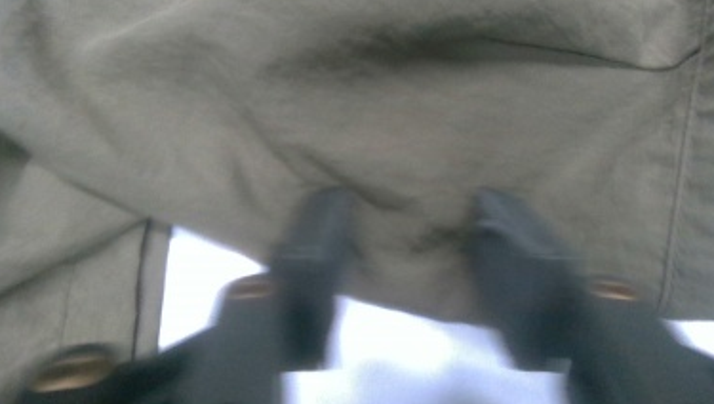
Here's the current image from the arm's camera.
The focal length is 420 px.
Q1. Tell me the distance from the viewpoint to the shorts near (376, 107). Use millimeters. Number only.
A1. 106

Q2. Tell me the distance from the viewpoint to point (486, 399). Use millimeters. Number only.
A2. 109

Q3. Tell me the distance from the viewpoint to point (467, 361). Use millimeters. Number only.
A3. 94

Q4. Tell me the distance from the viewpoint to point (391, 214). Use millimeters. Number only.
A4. 96

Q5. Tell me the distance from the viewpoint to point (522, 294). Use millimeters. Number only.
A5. 72

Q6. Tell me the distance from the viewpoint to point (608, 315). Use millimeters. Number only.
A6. 61

